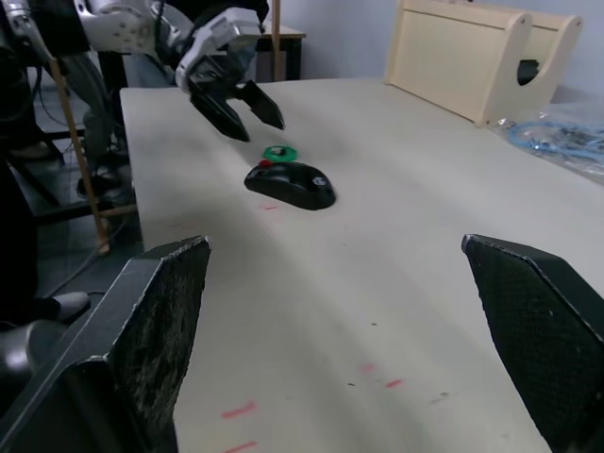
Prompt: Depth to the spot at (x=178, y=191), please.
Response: Close to 41.4 cm.

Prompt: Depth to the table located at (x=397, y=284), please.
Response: Close to 30.9 cm.

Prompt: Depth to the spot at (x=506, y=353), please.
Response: Close to 8.2 cm.

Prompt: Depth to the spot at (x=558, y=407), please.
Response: Close to 6.6 cm.

